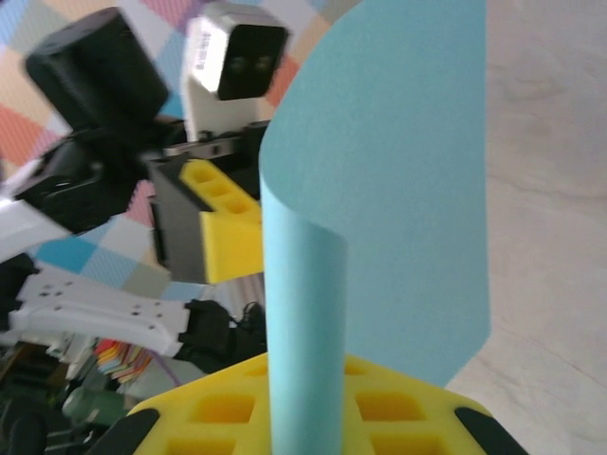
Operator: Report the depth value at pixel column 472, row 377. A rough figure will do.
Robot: approximately 14 inches
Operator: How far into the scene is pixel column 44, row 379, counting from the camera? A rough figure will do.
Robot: approximately 135 inches
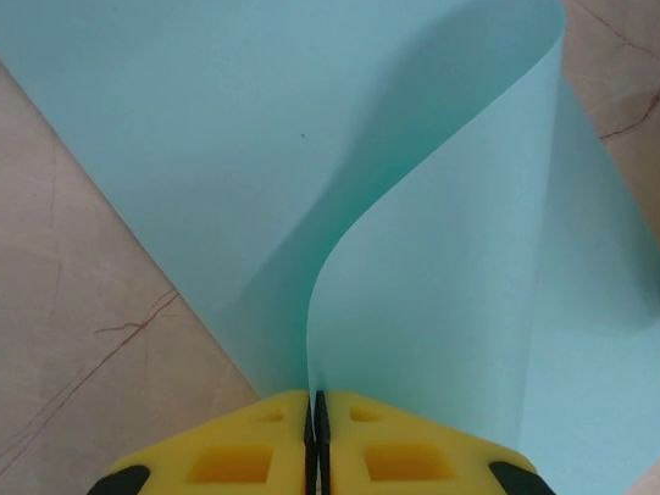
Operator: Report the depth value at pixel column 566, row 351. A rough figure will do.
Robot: approximately 4 inches
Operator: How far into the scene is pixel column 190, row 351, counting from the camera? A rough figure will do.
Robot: approximately 3 inches
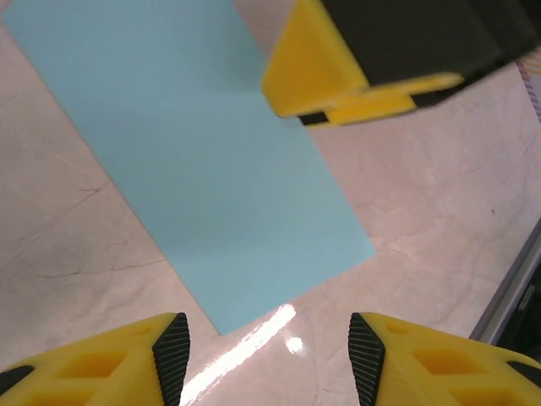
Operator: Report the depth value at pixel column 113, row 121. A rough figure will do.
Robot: approximately 7 inches
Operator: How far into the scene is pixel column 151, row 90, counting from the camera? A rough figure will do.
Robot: approximately 7 inches
